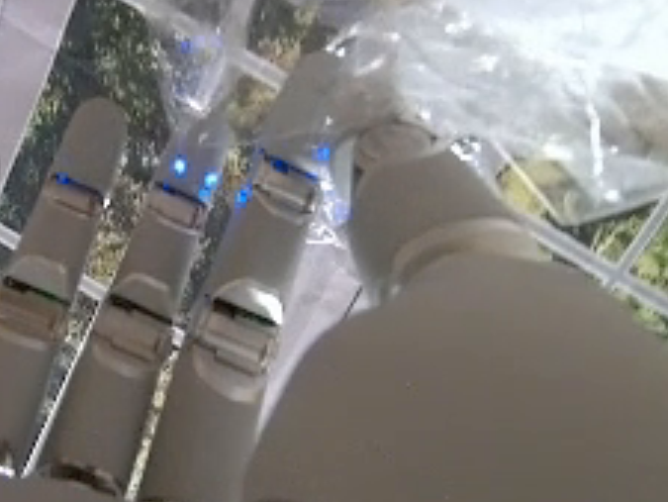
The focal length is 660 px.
Input: How far does point [334, 319] lie from the point of view of this shot?
Output: 21.0 inches
Input: How far does point [10, 239] lie from the point of view of this shot?
Output: 19.5 inches
Input: How far does point [69, 69] lie from the point of view of this shot?
Output: 19.1 inches
Input: How far does point [117, 66] lie from the point of view of this shot?
Output: 19.2 inches
Input: I'd like to know the distance between point [10, 239] and point [334, 319].
Output: 10.6 inches
Input: What's the spatial distance between point [69, 69] and point [117, 66]?
Output: 1.5 inches
